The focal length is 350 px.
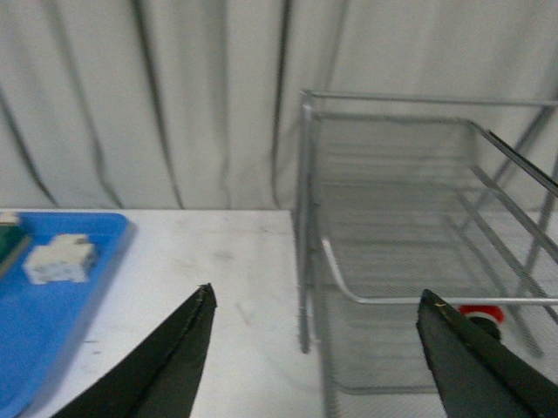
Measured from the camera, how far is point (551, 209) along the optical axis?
0.41 meters

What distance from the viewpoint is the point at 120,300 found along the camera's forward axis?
0.47 metres

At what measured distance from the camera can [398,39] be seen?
450 mm

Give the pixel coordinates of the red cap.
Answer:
(480, 312)

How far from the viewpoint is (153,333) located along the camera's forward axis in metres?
0.08

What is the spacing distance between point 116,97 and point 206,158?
15.2cm

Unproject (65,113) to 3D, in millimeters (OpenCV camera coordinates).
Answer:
(-309, -146, 501)

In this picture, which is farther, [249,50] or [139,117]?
[139,117]

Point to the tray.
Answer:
(38, 326)

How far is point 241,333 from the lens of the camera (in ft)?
1.41

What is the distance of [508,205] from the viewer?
0.44 m

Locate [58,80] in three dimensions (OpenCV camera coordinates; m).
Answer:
(-0.301, -0.183, 0.471)

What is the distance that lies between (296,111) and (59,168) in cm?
39.3

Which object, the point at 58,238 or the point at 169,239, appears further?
the point at 169,239

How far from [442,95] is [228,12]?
31.1cm

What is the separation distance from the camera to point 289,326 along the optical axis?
437 millimetres

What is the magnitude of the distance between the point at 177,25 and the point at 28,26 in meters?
0.18

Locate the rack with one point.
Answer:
[410, 252]

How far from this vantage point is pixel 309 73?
47.2 cm

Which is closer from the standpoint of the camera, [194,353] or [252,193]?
[194,353]
